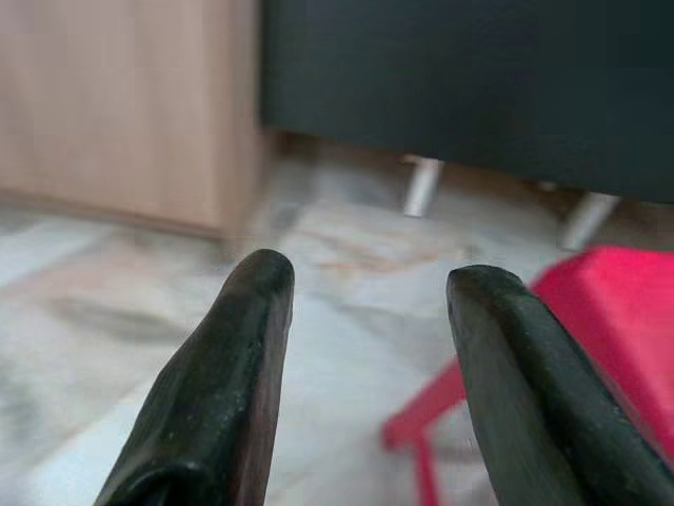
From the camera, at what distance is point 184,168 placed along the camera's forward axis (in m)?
0.692

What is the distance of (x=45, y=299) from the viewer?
730mm

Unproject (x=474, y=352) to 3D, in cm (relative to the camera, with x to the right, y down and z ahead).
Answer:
(2.8, 2.1, 8.8)

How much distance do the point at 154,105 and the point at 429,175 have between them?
1.842ft

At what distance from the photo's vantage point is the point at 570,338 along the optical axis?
0.068 m

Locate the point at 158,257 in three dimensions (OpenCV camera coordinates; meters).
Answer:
(-0.348, 0.012, 0.813)

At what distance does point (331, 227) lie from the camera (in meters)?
0.946

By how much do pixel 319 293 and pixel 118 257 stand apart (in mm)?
384

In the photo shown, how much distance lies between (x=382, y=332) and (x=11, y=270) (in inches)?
26.56

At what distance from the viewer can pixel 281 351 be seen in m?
0.086

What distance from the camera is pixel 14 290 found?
73.3 centimetres

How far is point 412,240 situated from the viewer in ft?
3.147

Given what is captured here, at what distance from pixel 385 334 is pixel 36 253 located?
661mm

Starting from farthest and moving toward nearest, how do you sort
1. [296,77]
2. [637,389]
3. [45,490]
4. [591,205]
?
[591,205], [296,77], [45,490], [637,389]

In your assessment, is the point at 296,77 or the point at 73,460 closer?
the point at 73,460

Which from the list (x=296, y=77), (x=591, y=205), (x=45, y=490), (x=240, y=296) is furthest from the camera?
(x=591, y=205)

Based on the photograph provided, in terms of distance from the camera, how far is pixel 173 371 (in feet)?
0.201

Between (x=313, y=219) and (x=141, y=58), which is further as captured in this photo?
(x=313, y=219)

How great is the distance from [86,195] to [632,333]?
0.819m

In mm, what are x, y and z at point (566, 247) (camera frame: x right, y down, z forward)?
(541, -10, 1024)

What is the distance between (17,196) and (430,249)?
81.6cm

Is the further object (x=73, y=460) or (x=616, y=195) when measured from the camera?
(x=616, y=195)

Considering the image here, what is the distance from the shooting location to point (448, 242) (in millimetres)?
973
